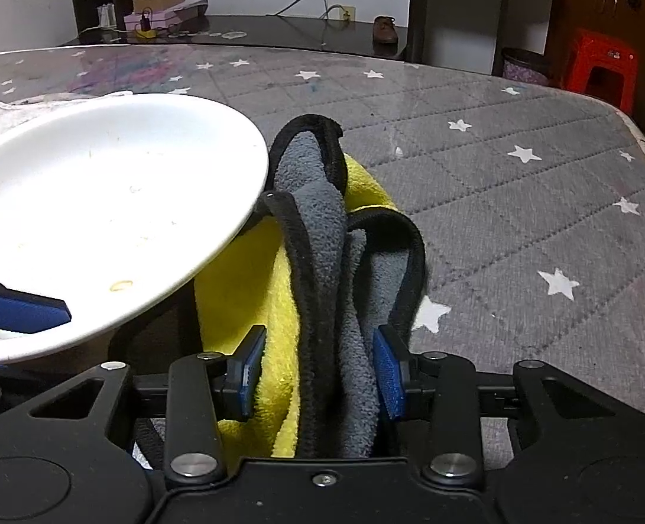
**Question:** What's the distance from my viewpoint to point 74,390 in centimeters?
**Answer:** Roughly 7.4 cm.

**Question:** Locate the grey star-patterned table and estimate the distance from the camera (centimeters).
**Answer:** 532,220, 24.0 cm

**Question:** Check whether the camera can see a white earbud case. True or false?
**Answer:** False.

**Question:** Give a pixel on a bowl, and its distance along the optical axis in centimeters.
**Answer:** 88,190, 25.1 cm

**Question:** Estimate depth: point 294,100. (in centimeters)
**Answer:** Approximately 36.5 cm.

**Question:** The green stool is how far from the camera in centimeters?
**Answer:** No green stool in view, so I can't say.

